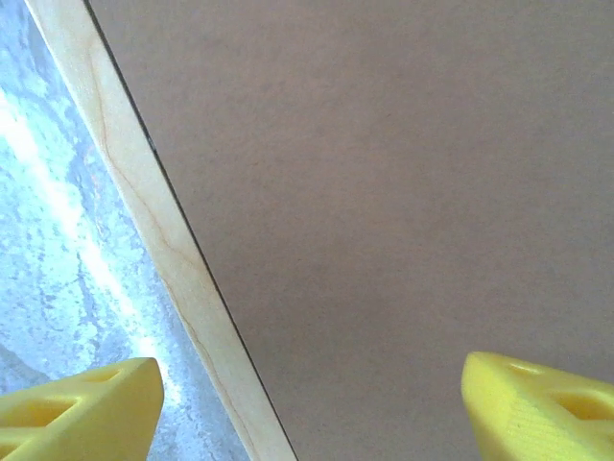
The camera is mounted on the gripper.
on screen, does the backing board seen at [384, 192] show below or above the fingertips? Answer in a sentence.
The backing board seen at [384, 192] appears above the fingertips in the image.
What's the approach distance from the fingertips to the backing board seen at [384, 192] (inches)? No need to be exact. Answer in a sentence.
The backing board seen at [384, 192] lies ahead of the gripper tips, along the gripper axis, by 3 inches.
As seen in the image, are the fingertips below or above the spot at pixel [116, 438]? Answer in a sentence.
The fingertips appear above the spot at pixel [116, 438] in the image.
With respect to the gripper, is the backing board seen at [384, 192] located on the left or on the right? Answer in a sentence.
Compared with the jaws, the backing board seen at [384, 192] is off to the right.
